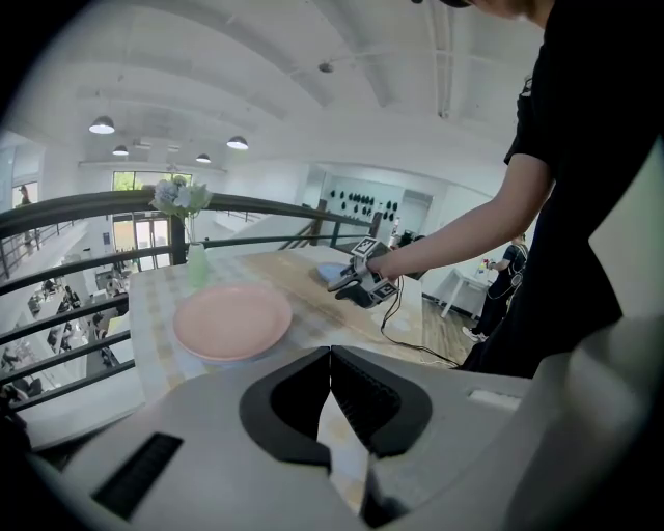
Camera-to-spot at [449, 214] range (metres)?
2.36
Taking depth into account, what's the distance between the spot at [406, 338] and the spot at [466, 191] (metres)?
3.15
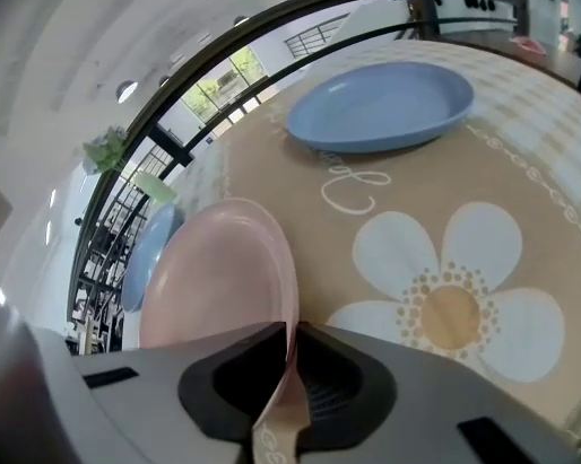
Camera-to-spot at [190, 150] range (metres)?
0.64
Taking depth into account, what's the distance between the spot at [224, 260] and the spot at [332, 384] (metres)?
0.16
